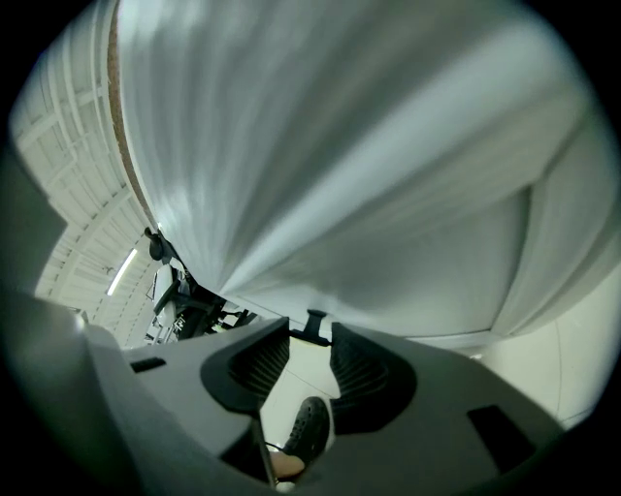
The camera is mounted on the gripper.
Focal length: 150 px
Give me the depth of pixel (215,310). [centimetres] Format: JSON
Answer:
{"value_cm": 83.8}
